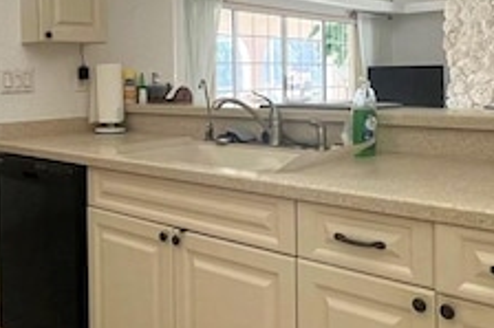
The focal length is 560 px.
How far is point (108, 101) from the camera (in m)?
2.826
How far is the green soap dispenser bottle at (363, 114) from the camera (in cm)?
185.8
